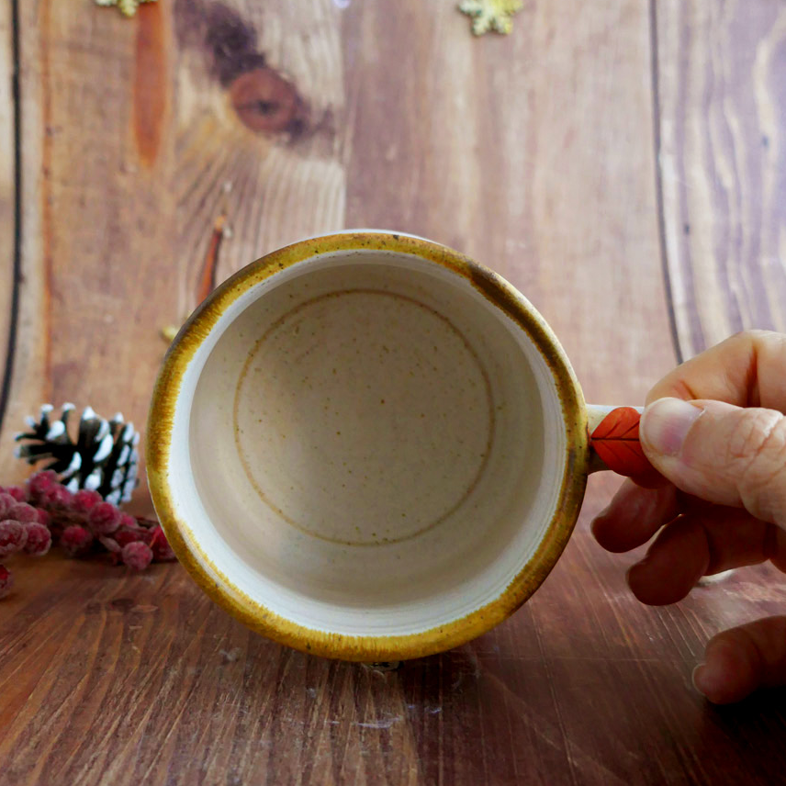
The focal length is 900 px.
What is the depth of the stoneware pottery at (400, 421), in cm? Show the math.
Endpoints: (145, 439), (591, 439)
Actual size ~ 10.6 cm
Apparent size = 591 - 145 = 446 px
Distance = focal length * actual size / apparent size = 900 * 10.6 / 446 = 21.4 cm
